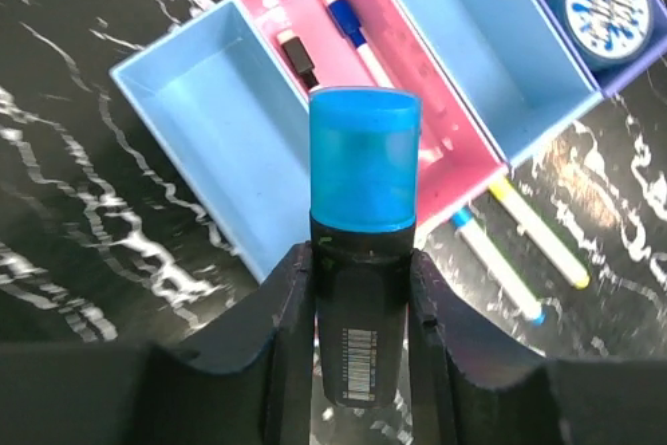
(1) Would a hand coming straight in from the right edge of the frame pass the round blue-white disc @ (606,3)'s horizontal position before reaching the blue cap @ (364,129)'s?
Solution: yes
(2) If a sorter got both items wrong, which would it have put in the 'small' bin: the blue cap @ (364,129) or the round blue-white disc @ (606,3)?
Solution: the round blue-white disc
(3) Which one could be packed into the other's tight-fitting case, the blue cap @ (364,129) or the round blue-white disc @ (606,3)?
Solution: the blue cap
(4) If the camera were centred on the blue cap @ (364,129) and should pan to centre the round blue-white disc @ (606,3), which pan direction would be an error, left or right?
Solution: left
